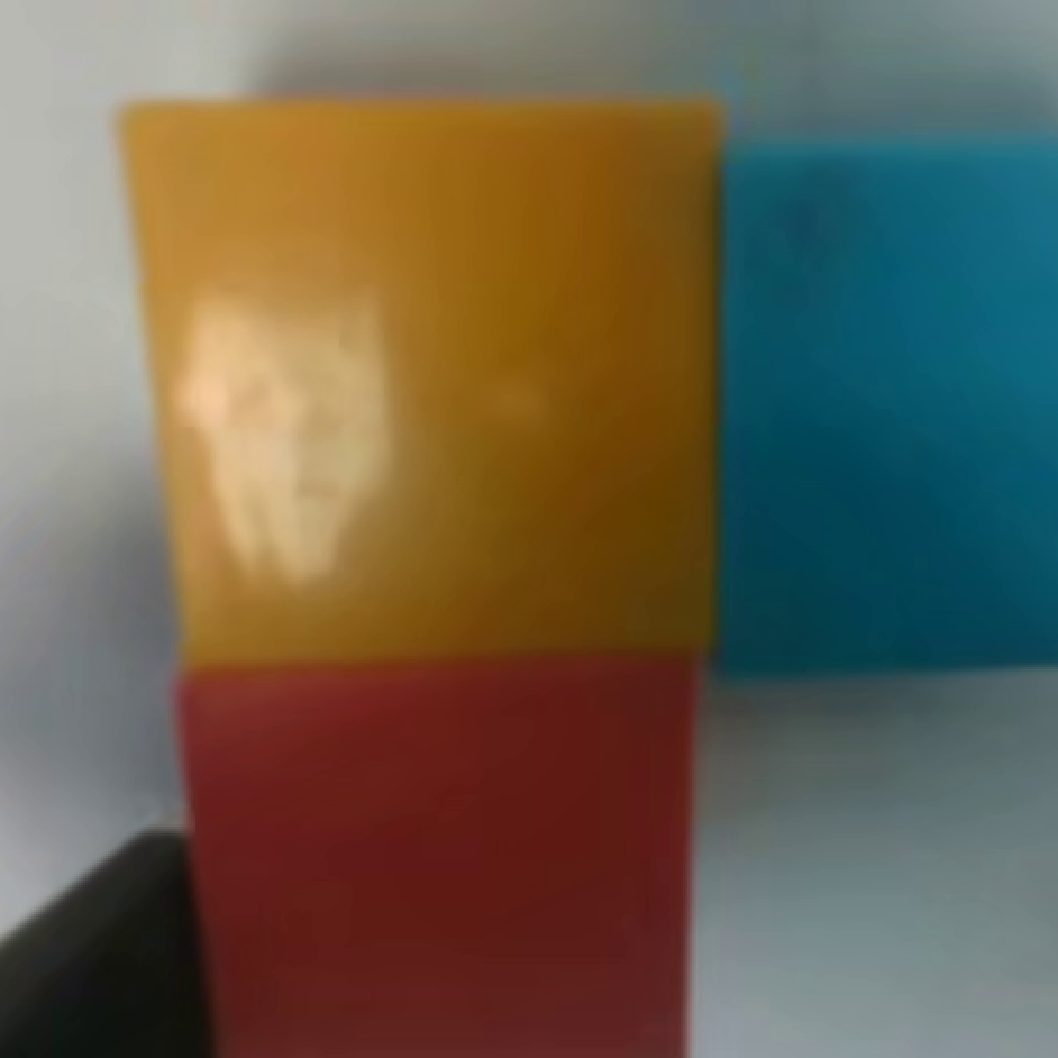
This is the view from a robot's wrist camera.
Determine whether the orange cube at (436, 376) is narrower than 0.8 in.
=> No
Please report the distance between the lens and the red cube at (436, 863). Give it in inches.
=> 4.3
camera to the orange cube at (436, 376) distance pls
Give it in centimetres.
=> 9.9
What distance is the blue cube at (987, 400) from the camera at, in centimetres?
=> 10.3
